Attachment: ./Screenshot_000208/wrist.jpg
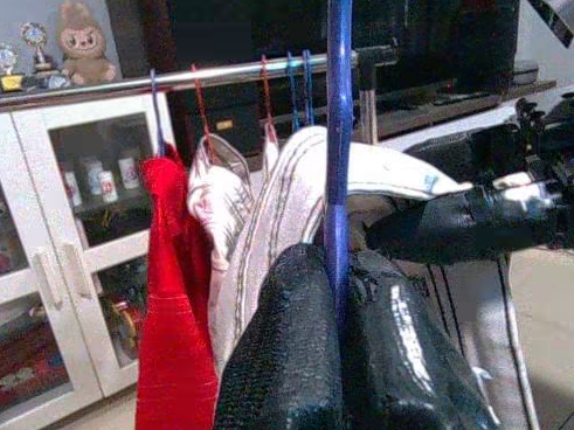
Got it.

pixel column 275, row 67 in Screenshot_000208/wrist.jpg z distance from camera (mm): 614
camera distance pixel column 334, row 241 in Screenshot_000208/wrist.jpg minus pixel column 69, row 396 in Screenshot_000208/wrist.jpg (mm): -995
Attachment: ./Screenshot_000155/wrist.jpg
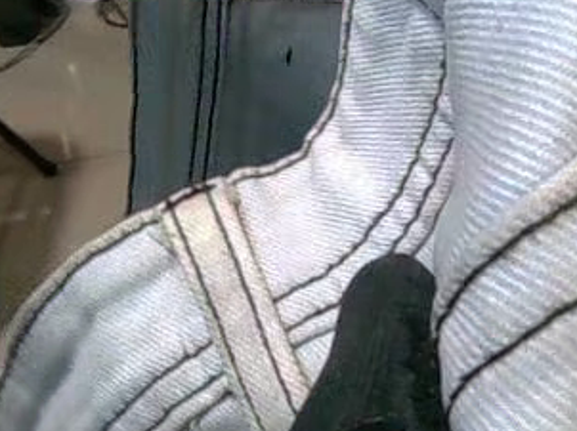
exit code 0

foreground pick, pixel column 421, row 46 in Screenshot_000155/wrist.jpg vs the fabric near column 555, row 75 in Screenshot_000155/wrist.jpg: fabric near column 555, row 75 in Screenshot_000155/wrist.jpg
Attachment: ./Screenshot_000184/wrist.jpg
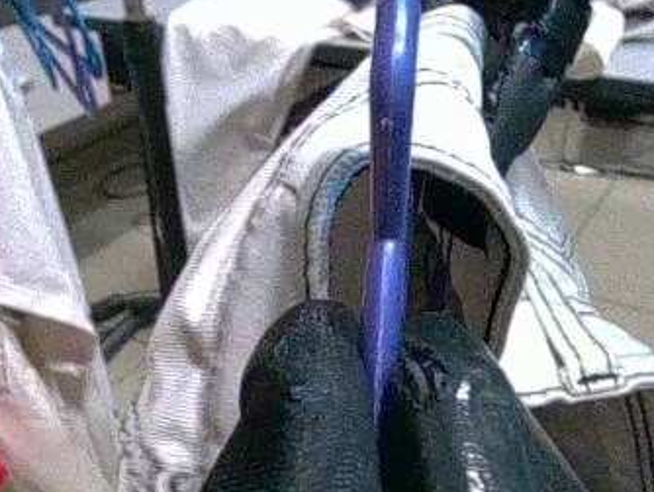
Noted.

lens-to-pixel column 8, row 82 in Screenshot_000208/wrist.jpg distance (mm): 1080
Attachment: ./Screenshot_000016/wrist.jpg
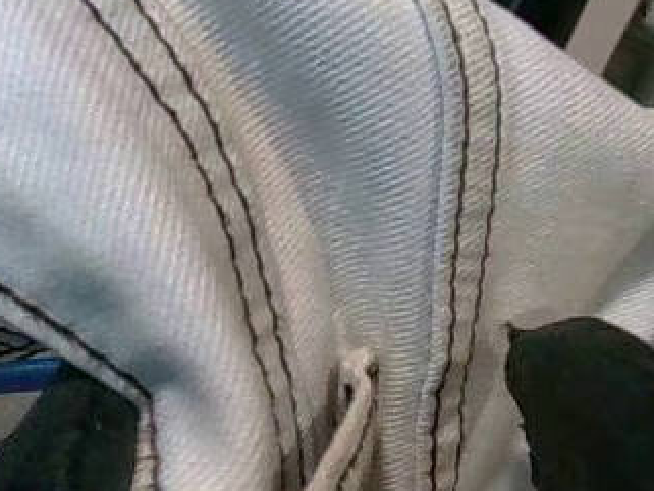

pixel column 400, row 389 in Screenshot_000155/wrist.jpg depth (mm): 59
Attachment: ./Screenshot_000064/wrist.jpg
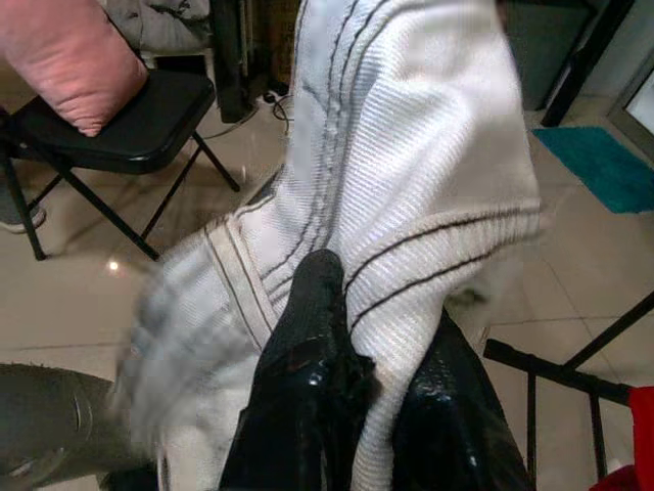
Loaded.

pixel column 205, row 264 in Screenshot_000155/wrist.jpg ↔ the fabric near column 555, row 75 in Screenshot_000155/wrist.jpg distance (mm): 65
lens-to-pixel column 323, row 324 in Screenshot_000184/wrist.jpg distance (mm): 80
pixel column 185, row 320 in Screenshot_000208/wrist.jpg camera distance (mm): 478
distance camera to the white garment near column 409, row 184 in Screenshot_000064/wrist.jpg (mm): 72
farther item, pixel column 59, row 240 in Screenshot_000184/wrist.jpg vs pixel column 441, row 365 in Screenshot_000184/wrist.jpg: pixel column 59, row 240 in Screenshot_000184/wrist.jpg
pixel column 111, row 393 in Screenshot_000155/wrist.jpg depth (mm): 113
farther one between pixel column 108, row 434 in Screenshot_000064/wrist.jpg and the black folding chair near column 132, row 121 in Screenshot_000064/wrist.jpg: black folding chair near column 132, row 121 in Screenshot_000064/wrist.jpg
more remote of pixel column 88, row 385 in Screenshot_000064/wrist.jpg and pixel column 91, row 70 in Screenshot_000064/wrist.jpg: pixel column 91, row 70 in Screenshot_000064/wrist.jpg
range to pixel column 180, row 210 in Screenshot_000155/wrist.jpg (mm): 113
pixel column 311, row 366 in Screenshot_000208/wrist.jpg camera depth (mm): 60
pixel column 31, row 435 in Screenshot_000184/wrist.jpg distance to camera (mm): 537
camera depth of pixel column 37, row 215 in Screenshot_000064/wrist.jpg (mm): 1133
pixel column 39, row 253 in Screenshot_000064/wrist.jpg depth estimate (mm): 1050
